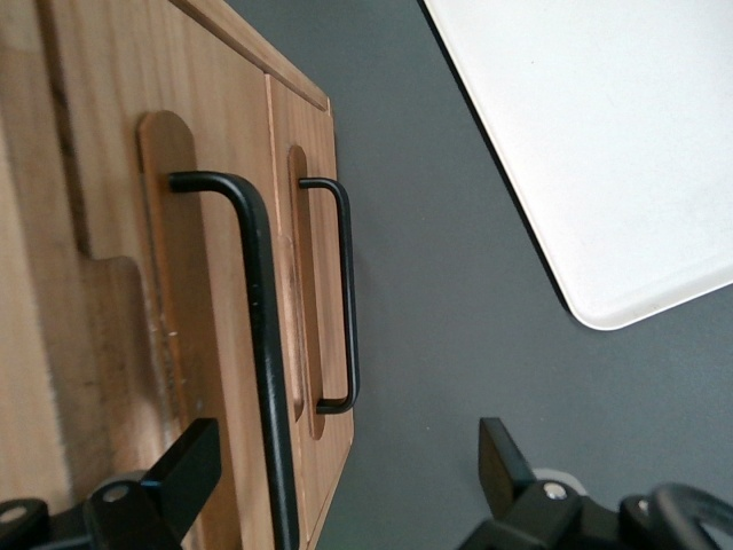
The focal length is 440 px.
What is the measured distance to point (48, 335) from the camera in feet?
0.351

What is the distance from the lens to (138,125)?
14.1 centimetres

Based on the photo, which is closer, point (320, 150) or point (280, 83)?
point (280, 83)

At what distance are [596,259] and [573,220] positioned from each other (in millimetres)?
42

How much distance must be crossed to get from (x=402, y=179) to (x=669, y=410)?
338 millimetres

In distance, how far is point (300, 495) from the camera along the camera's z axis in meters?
0.273

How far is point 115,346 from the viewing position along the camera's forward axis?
0.421ft

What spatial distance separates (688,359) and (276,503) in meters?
0.412

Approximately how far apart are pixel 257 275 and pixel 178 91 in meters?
0.078

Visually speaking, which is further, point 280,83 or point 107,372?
point 280,83

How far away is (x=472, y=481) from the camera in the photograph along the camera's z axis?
1.523ft

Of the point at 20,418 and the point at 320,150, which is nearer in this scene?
the point at 20,418

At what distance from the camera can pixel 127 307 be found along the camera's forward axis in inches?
5.28

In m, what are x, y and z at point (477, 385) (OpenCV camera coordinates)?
(0.106, 0.111, 0.444)

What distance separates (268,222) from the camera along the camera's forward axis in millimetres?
159

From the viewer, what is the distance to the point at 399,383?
45.7cm

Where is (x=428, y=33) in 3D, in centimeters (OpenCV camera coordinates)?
(5.1, -21.4, 38.8)
